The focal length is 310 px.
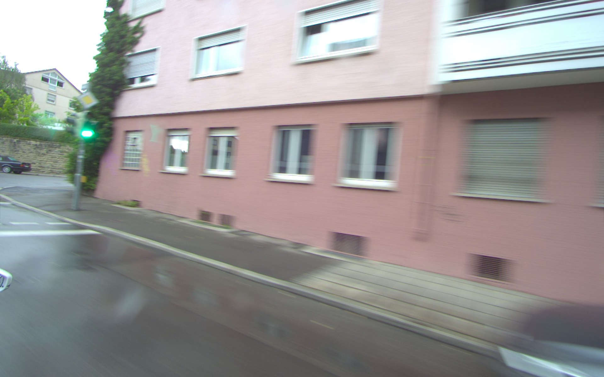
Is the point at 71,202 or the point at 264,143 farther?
the point at 71,202

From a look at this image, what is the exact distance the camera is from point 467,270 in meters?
6.28

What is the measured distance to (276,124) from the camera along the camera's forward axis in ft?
29.1

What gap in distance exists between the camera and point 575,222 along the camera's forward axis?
18.1 ft

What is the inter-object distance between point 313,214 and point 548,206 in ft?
16.1

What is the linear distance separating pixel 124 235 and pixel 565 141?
367 inches

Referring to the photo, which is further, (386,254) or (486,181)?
(386,254)

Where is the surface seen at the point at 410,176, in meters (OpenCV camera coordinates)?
(2.41, -0.44, 6.97)

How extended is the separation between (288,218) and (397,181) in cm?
308

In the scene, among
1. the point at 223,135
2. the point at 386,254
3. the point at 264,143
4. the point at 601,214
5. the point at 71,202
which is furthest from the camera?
the point at 71,202

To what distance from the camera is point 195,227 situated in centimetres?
936

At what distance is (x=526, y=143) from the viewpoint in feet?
19.7

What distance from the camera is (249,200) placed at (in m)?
9.26

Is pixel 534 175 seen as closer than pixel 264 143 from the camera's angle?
Yes

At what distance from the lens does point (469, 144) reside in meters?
6.47

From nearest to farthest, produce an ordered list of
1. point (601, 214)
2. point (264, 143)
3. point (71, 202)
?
1. point (601, 214)
2. point (264, 143)
3. point (71, 202)

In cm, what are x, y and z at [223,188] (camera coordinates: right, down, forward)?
(-255, -25, 984)

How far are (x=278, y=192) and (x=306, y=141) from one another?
3.57 m

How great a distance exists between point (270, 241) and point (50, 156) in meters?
30.9

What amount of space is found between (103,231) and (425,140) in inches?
313

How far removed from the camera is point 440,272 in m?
6.52

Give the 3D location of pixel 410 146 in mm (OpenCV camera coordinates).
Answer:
(2401, -1102, 6993)

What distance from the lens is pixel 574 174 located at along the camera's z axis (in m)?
5.57
